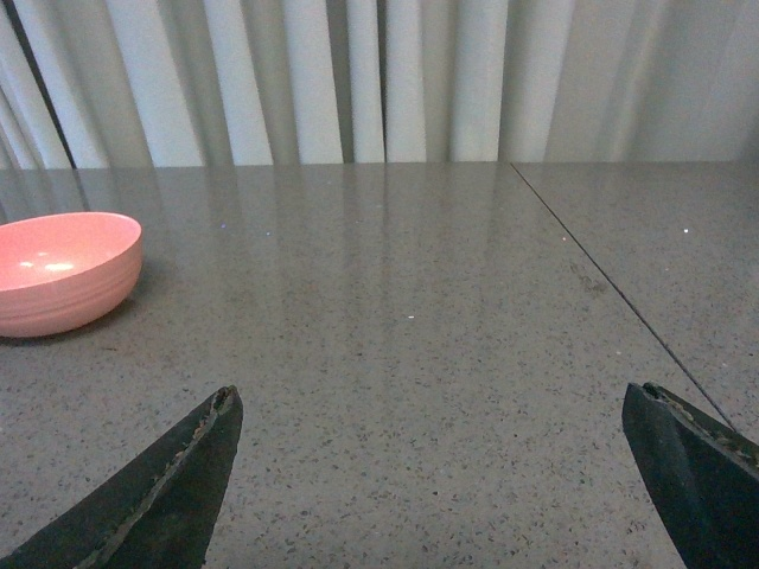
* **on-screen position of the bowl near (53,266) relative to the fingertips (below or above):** Above.
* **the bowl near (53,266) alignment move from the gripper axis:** Left: 280 millimetres and down: 108 millimetres.
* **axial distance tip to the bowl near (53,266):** 270 millimetres.
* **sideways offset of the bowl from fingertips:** Left: 280 millimetres.
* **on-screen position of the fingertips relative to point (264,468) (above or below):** Above.
